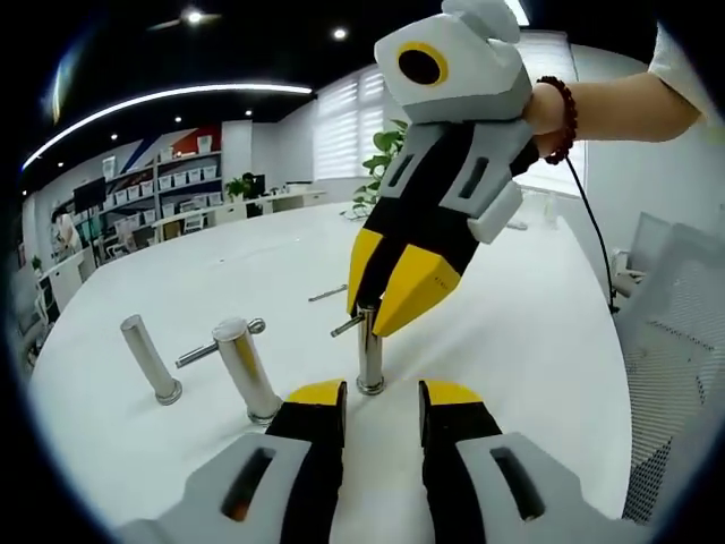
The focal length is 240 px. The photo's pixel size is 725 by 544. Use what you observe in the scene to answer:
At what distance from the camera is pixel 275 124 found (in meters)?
4.651

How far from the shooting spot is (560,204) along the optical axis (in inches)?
65.91

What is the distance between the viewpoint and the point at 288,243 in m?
0.496

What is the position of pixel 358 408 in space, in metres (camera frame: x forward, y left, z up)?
(0.130, 0.012, -0.080)

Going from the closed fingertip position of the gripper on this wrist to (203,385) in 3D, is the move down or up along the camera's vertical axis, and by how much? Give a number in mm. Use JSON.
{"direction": "down", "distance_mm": 23}

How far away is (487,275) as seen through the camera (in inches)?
12.47

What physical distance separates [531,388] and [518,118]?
0.169 meters

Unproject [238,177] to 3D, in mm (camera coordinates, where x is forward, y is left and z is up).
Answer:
(4334, 3123, 2211)

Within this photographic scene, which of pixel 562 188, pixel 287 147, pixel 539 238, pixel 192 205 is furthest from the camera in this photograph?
pixel 287 147

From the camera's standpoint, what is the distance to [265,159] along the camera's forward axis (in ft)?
15.507

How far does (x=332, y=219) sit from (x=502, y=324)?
0.672 metres

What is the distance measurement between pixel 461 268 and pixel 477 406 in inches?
2.41

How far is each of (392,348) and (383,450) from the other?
0.089 metres

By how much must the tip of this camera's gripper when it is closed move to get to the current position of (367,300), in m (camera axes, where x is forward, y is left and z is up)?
(0.009, 0.009, 0.046)

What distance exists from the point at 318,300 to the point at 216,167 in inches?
216.34

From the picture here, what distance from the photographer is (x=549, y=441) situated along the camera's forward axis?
0.088 meters

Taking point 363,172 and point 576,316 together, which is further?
point 363,172

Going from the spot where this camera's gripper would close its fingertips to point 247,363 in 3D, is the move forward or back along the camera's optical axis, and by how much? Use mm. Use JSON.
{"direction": "back", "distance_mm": 18}

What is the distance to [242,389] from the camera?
0.101 metres

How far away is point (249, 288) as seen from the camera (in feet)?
0.932

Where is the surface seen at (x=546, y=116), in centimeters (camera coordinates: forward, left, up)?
(9.5, -10.3, 9.9)

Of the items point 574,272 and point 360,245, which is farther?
point 574,272

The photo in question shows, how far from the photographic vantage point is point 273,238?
540 mm

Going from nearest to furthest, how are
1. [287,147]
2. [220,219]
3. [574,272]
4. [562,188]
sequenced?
[574,272], [562,188], [220,219], [287,147]

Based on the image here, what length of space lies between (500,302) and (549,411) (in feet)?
0.504

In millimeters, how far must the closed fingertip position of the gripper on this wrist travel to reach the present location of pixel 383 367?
49
